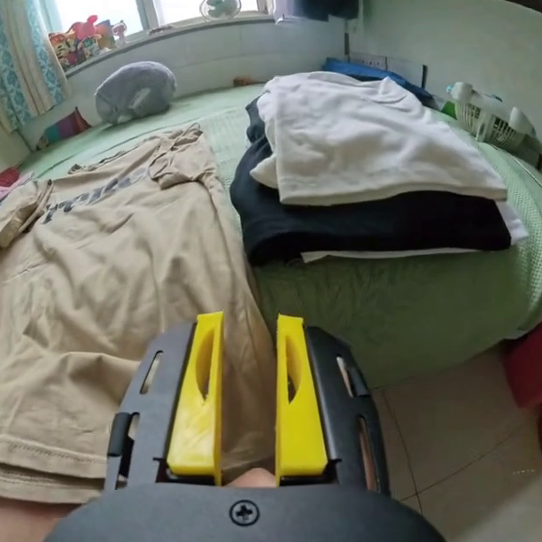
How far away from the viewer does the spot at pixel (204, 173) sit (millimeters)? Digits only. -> 377
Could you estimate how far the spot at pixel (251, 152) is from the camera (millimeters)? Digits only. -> 298
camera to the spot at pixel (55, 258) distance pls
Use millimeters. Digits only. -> 300
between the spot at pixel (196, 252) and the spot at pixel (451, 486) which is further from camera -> spot at pixel (451, 486)
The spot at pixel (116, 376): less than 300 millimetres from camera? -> Yep.
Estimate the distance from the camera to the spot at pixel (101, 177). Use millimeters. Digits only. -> 501
